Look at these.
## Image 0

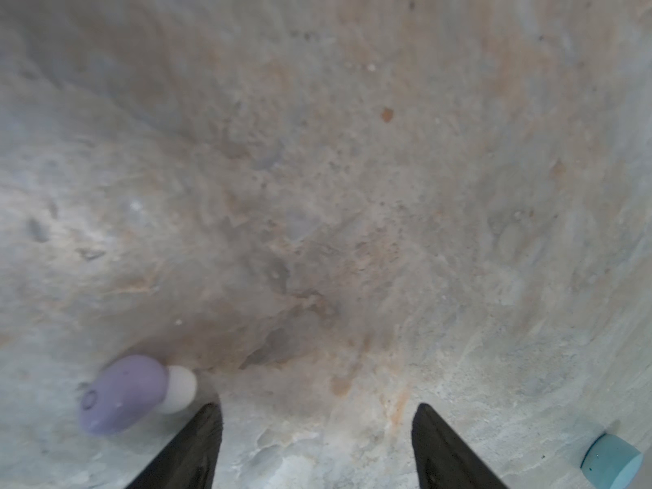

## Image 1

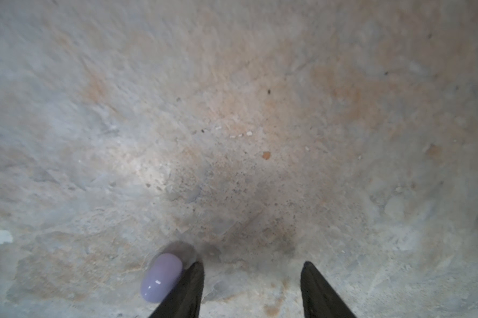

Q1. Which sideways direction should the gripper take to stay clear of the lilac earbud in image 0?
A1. Right.

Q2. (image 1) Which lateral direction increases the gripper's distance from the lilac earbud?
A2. Right.

